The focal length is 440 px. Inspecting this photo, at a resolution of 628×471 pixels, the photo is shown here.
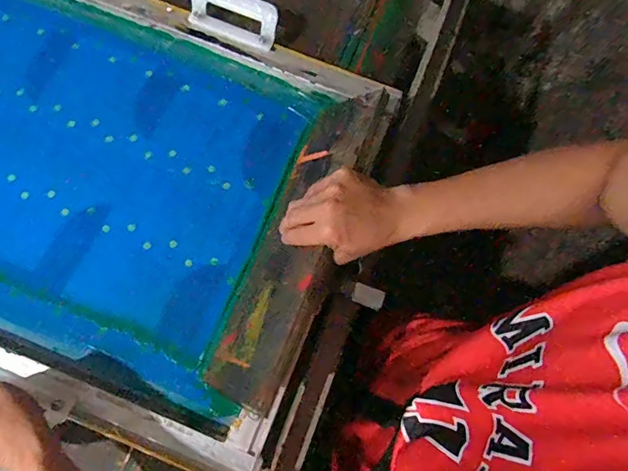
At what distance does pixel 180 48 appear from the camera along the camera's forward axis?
2.013ft

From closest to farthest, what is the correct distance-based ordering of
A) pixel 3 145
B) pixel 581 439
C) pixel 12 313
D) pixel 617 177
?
1. pixel 581 439
2. pixel 617 177
3. pixel 12 313
4. pixel 3 145

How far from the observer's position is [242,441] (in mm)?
459

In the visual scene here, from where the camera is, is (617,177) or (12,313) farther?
(12,313)

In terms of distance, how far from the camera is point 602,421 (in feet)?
0.773

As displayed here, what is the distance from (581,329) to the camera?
0.280 metres

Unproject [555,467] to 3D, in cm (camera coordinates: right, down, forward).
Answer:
(13.6, 13.1, 25.1)

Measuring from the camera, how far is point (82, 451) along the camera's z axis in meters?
0.461

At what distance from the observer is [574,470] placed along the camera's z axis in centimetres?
23.7

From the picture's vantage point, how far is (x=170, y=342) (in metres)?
0.507

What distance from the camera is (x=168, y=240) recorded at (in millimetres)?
540

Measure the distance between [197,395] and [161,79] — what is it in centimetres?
42.6

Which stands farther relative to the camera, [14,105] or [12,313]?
[14,105]

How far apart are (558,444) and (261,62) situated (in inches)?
21.52

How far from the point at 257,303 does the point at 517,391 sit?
270 millimetres

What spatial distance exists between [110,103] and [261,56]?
217 mm

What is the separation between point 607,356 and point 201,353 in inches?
15.56

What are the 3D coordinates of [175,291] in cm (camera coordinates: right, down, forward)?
(-17.2, 7.0, 52.7)

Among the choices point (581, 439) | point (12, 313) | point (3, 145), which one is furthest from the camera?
point (3, 145)

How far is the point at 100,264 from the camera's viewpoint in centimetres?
52.8

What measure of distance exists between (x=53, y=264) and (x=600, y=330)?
556 mm

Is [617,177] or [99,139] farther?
[99,139]

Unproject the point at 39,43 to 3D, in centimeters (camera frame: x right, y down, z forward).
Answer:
(-38.7, -26.9, 59.9)
